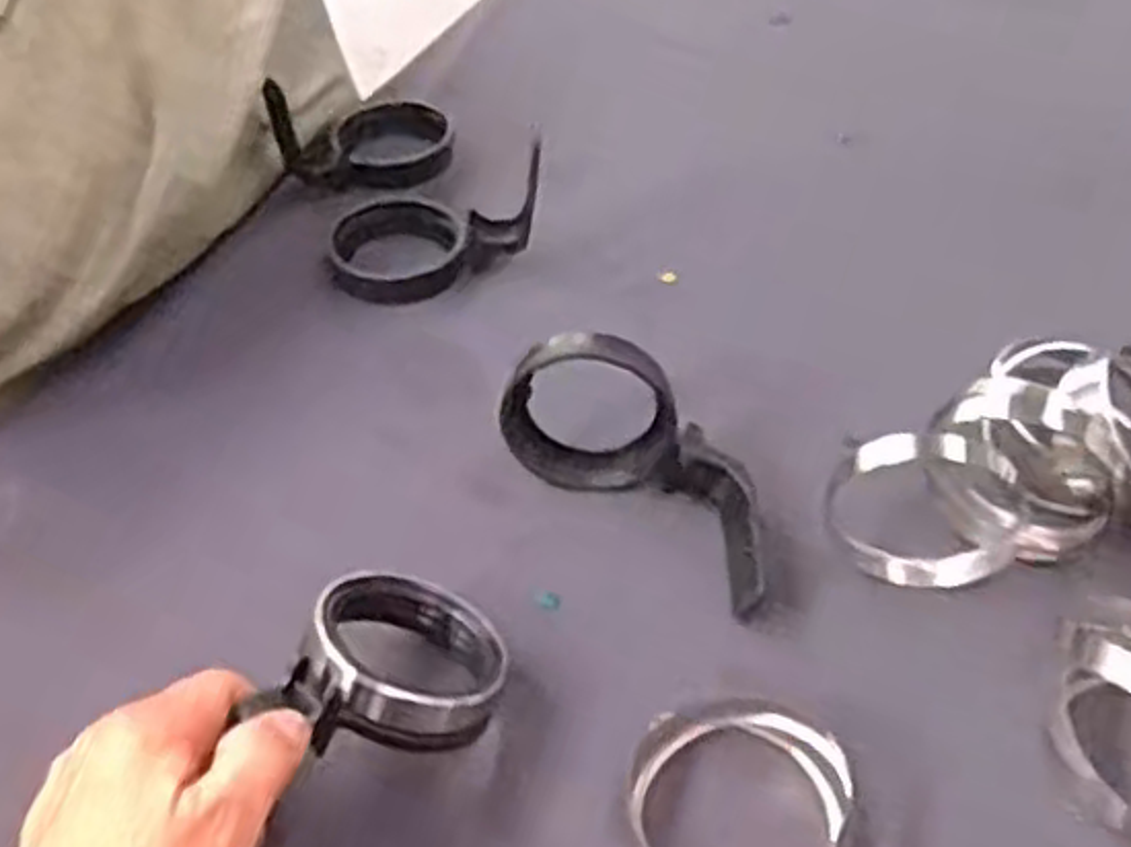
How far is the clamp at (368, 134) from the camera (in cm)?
69.8
